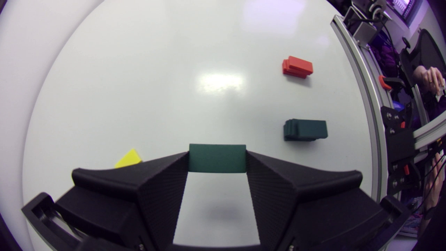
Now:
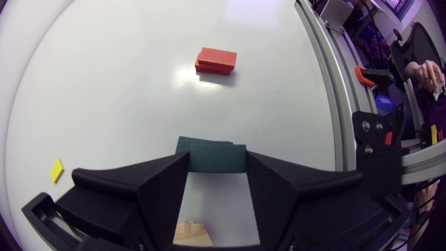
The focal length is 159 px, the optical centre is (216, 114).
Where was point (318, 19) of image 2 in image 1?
[352, 39]
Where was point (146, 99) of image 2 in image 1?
[247, 92]
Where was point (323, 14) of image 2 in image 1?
[356, 35]
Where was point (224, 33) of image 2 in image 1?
[292, 46]
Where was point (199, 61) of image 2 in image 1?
[290, 66]
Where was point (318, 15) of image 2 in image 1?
[352, 35]
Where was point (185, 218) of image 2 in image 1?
hidden
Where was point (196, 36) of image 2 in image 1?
[273, 45]
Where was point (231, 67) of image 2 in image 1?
[310, 73]
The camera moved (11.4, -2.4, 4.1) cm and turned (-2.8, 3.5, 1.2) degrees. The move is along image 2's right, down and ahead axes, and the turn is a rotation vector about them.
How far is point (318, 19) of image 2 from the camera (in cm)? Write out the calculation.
Match in image 1: (352, 39)
Lens distortion: too large to triangulate
Depth: about 19.3 cm
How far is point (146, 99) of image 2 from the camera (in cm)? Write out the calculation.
Match in image 1: (247, 92)
Lens distortion: too large to triangulate
Depth: about 17.8 cm
